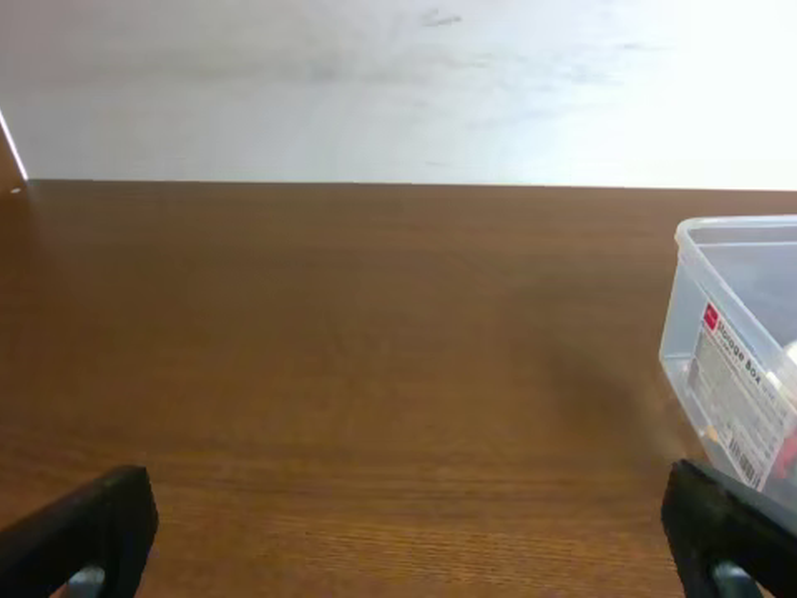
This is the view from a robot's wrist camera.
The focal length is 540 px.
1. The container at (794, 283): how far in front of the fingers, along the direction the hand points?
Roughly 0.235m.
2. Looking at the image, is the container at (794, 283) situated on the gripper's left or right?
Right for the container at (794, 283).
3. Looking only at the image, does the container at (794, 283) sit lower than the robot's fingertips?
No.
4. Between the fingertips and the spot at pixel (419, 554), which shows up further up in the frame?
The fingertips are further up in the frame.
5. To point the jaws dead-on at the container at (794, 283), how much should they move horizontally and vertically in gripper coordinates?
It's 0.238m right and 0.065m down.
